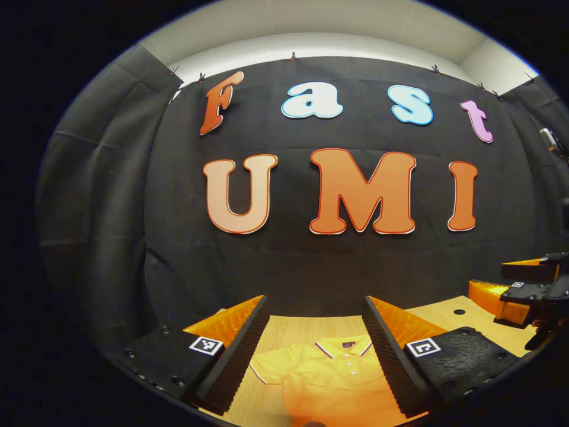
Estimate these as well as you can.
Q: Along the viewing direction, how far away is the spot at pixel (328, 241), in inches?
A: It's 24.2 inches away.
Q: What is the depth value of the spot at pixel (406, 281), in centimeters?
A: That's 55.3 centimeters.
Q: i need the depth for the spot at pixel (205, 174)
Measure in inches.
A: About 28.2 inches.
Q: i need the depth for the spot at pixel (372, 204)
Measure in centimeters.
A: Roughly 56.4 centimeters.
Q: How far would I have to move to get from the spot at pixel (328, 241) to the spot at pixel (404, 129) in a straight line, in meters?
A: About 0.561 meters, straight-line.
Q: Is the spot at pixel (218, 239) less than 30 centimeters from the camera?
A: No
